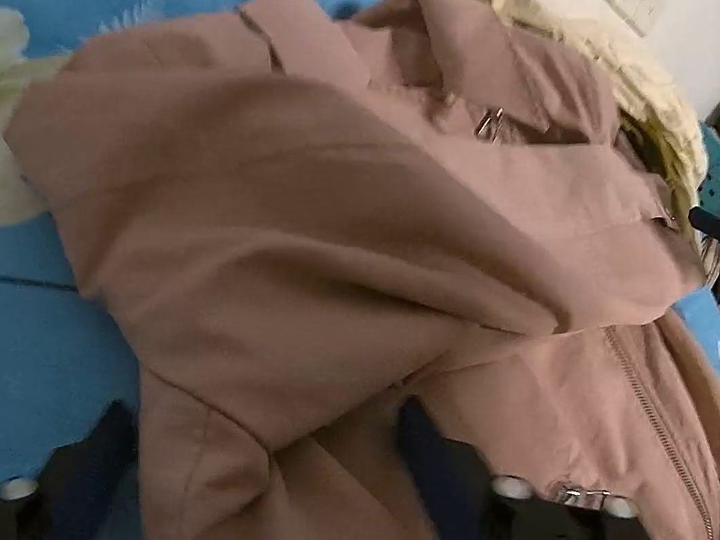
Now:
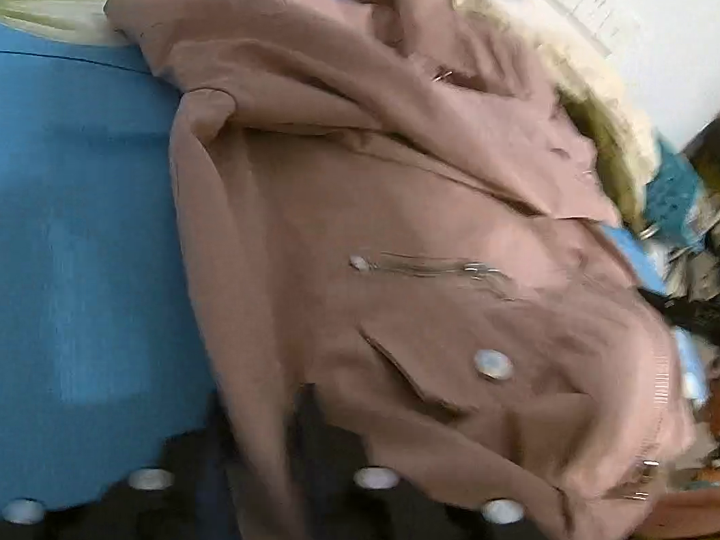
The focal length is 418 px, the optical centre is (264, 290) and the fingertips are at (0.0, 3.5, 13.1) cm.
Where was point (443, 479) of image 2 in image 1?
out of view
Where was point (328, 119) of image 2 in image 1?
[401, 375]
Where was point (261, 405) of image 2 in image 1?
out of view
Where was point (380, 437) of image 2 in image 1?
out of view
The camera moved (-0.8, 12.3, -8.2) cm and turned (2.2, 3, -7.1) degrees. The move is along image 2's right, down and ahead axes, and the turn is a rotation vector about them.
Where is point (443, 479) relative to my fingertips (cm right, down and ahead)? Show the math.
Same point in image 1: out of view, so can't triangulate
Estimated depth ≈ 11.2 cm
Right of the camera ≈ 5.6 cm
Down from the camera ≈ 5.9 cm
From the fingertips = (right, down, depth) - fingertips = (5.6, 5.9, 11.2) - (0.0, 3.5, 13.1) = (5.6, 2.4, -1.9) cm
Would the fingertips close on that exact spot? no
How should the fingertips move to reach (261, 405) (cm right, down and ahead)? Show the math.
Same point in image 1: out of view, so can't triangulate
Estimated depth ≈ 11.6 cm
Right of the camera = (x - centre x) × depth / focal length = (261 - 264) × 11.6 / 418 = -0.1 cm
Down from the camera = (y - centre y) × depth / focal length = (405 - 290) × 11.6 / 418 = 3.2 cm
From the fingertips = (right, down, depth) - fingertips = (-0.1, 3.2, 11.6) - (0.0, 3.5, 13.1) = (-0.1, -0.3, -1.5) cm
Would the fingertips close on that exact spot? yes
